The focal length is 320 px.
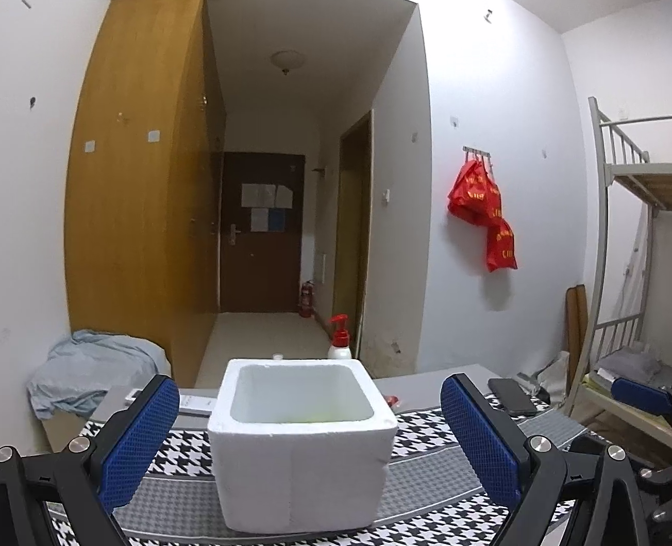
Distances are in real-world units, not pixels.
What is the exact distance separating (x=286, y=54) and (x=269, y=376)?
2633mm

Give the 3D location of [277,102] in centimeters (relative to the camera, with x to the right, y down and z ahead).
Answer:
(-65.8, -203.9, 335.2)

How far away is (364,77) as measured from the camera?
2.335 metres

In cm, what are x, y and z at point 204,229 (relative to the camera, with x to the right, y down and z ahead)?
(-111.5, -37.6, 253.8)

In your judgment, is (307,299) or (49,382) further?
(307,299)

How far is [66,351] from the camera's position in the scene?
103.5 centimetres

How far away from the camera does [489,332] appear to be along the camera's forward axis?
1.737 meters

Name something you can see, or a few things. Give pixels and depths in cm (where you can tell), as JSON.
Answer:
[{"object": "bunk bed", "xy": [601, 252]}, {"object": "white foam box", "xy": [302, 446], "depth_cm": 25.3}]

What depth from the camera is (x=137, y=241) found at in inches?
50.08

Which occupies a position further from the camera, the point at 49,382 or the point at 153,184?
the point at 153,184

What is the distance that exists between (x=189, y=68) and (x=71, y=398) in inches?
66.48

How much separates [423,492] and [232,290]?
381.2cm

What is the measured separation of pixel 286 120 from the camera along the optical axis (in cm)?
378.0

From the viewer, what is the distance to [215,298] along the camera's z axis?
347.9cm

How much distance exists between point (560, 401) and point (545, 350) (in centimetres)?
40.7

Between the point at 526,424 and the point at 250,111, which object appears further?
the point at 250,111

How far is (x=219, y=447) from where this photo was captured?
0.240m

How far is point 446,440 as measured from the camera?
0.474m
